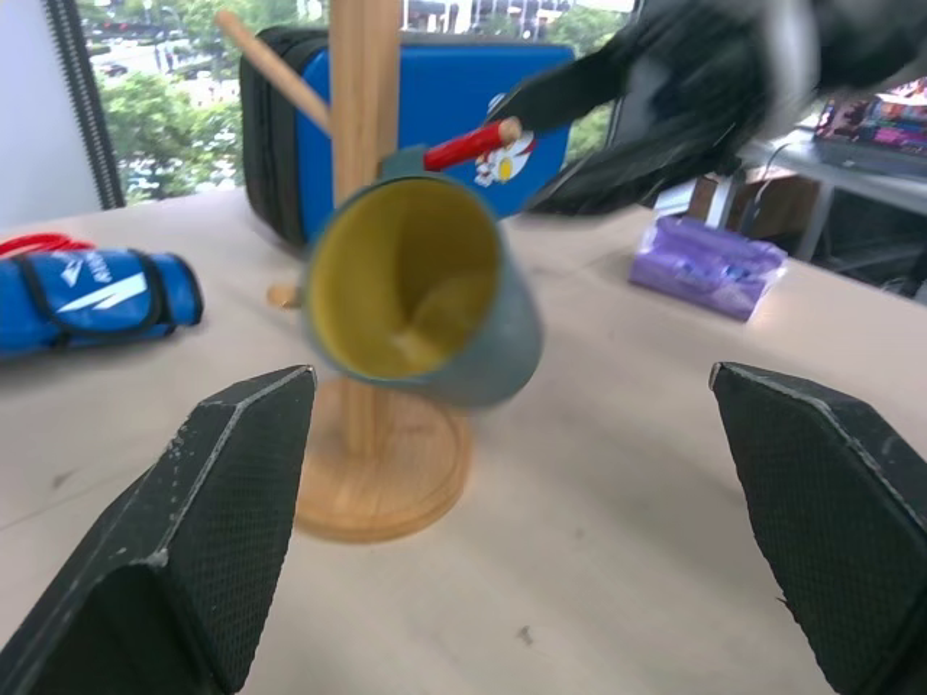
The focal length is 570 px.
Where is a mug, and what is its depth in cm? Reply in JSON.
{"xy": [420, 304], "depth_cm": 26.8}
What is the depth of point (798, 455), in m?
0.076
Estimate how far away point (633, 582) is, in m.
0.266
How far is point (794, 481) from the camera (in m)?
0.077
